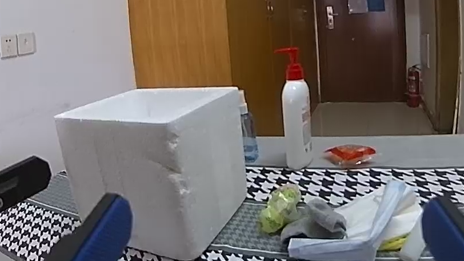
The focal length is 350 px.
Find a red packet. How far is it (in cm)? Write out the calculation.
Pixel: (349, 153)
Edges: (326, 156), (374, 156)
Apparent size = 374 - 326 = 48 px
Actual size ≈ 8.4 cm
Distance from the camera = focal length · actual size / apparent size = 350 · 8.4 / 48 = 61.2 cm
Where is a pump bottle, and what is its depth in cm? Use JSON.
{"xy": [296, 121], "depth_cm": 56.3}
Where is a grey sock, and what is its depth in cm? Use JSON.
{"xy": [320, 220], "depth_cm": 33.9}
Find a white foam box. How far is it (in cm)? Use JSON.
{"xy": [153, 164], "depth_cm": 32.4}
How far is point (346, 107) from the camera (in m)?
3.929
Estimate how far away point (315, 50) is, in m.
4.037
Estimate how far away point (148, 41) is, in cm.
178.4
